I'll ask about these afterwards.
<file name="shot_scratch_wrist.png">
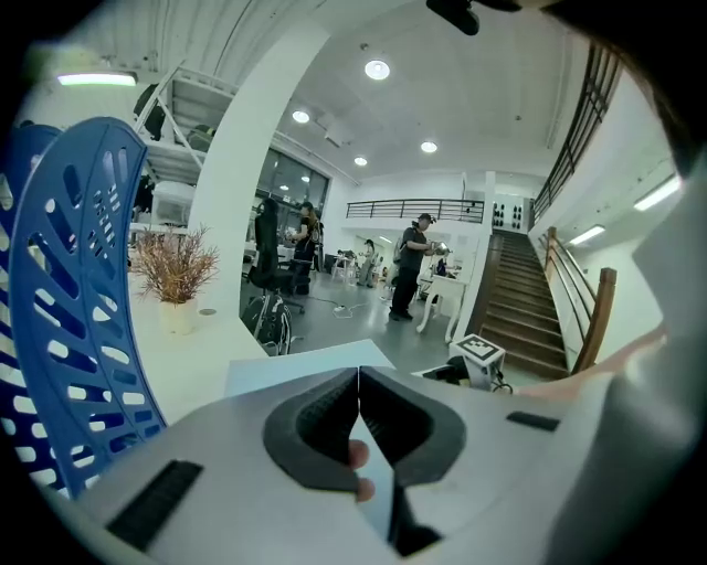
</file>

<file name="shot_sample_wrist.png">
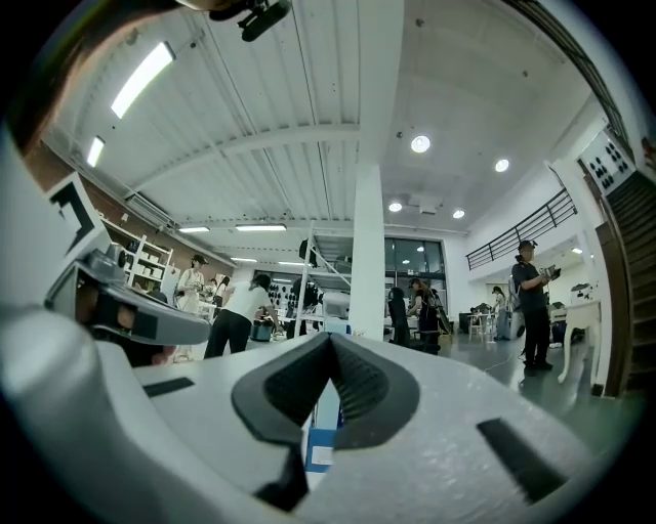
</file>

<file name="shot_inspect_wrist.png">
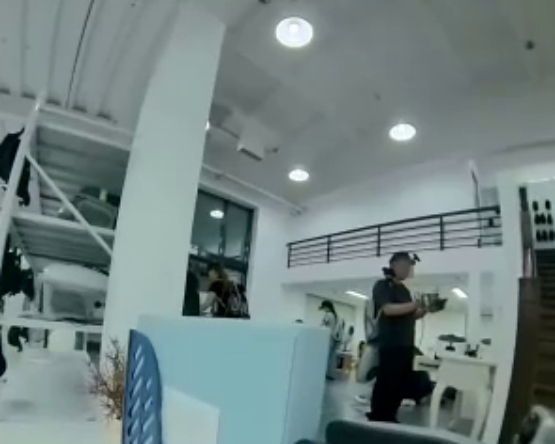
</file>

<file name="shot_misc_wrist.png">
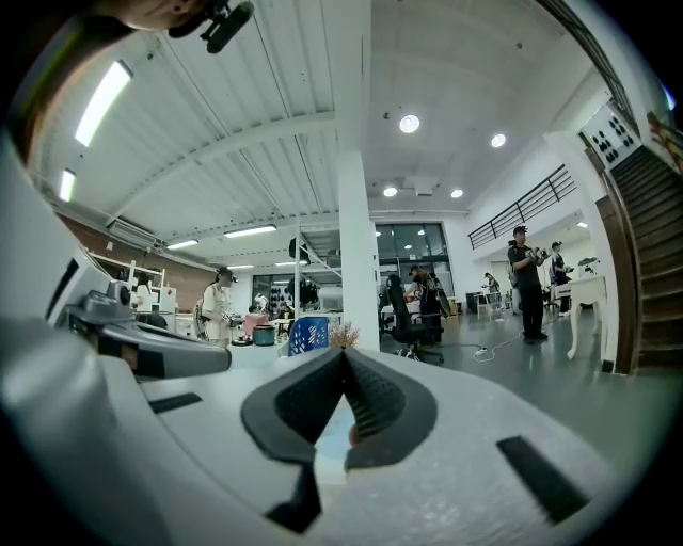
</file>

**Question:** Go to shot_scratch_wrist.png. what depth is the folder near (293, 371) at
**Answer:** 22 cm

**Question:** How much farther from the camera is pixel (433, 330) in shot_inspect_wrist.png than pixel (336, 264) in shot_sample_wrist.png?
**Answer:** 380 cm

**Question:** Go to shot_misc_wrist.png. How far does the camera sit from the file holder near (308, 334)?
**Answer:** 53 cm

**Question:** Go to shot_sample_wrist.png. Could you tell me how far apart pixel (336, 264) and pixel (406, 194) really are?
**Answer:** 562 cm

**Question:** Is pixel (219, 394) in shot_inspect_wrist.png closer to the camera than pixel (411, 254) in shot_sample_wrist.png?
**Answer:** Yep

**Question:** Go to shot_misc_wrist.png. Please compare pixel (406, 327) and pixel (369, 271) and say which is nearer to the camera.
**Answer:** Pixel (369, 271)

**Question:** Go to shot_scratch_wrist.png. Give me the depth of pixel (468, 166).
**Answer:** 452 cm

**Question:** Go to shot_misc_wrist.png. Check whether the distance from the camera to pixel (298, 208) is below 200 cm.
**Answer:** Nope

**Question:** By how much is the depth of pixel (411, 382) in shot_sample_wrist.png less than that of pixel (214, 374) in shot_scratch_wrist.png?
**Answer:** 18 cm

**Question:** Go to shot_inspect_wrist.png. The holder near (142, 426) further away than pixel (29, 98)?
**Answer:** Nope

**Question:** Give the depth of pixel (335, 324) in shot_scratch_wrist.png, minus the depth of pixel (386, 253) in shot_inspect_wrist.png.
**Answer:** -459 cm

